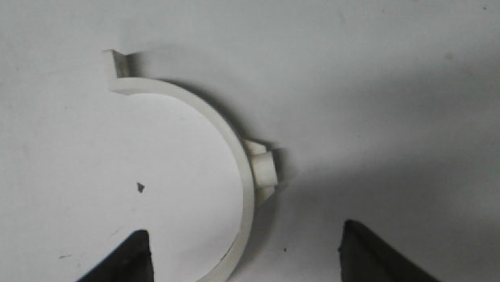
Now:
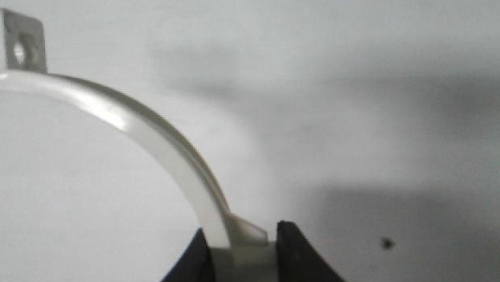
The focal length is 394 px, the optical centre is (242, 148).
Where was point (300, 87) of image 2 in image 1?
[52, 76]
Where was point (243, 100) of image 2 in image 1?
[11, 96]
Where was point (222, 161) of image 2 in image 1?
[5, 150]
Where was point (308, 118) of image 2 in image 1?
[64, 99]
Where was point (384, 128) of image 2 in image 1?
[121, 94]
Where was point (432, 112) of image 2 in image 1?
[151, 74]
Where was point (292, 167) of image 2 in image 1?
[61, 141]
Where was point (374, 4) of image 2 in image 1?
[90, 2]
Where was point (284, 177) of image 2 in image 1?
[56, 151]
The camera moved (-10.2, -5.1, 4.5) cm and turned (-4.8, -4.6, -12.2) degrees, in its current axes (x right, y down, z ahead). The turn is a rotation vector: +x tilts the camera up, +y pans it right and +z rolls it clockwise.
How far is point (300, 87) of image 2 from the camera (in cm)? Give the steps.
Same point in image 1: (52, 76)
Lens distortion: small
Corrected for the turn = (52, 76) rotated by (4.8, 4.6, 12.2) degrees = (108, 9)
Parallax in x = 108 - 300 = -192 px
Pixels from centre = 108 - 242 = -134 px
Depth = (focal length * move right - pixels from centre * move ahead) / parallax = (394 * (-10.2) - (-134) * 4.5) / (-192) = (-4018.8 - (-603)) / (-192) = -3415.8 / (-192) = 17.8 cm
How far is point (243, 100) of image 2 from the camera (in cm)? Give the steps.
Same point in image 1: (11, 96)
Lens distortion: small
Corrected for the turn = (11, 96) rotated by (4.8, 4.6, 12.2) degrees = (67, 21)
Parallax in x = 67 - 243 = -176 px
Pixels from centre = 67 - 242 = -175 px
Depth = (focal length * move right - pixels from centre * move ahead) / parallax = (394 * (-10.2) - (-175) * 4.5) / (-176) = (-4018.8 - (-787.5)) / (-176) = -3231.3 / (-176) = 18.4 cm
